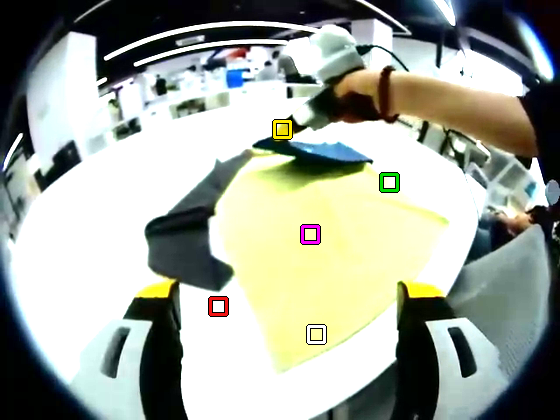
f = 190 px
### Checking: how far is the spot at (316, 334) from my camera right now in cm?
15.4 centimetres

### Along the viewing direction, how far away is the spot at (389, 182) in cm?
36.1 centimetres

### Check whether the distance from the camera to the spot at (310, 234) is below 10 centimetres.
no

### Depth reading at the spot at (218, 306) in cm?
17.5 centimetres

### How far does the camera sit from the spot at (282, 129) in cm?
26.5 centimetres

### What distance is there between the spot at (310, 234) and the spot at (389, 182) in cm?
23.9 centimetres

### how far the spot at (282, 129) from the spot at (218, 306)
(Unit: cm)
25.4 centimetres

